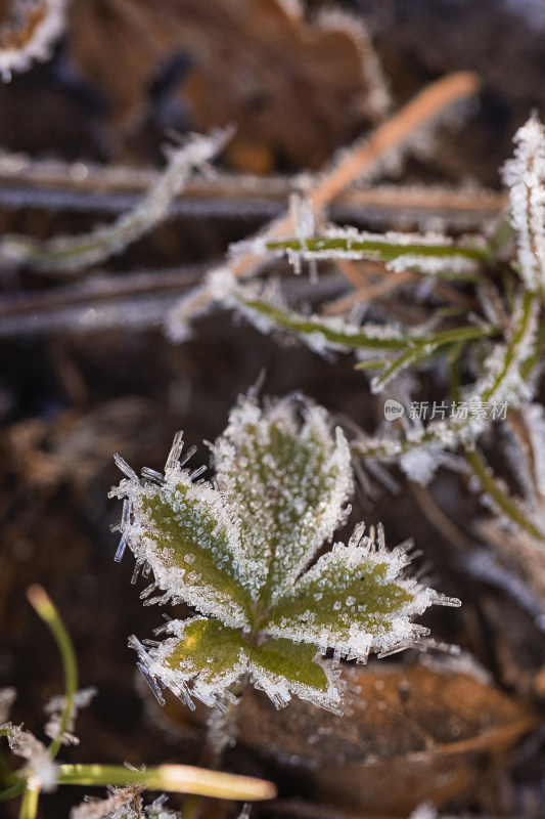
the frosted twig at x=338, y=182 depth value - 9.3 cm
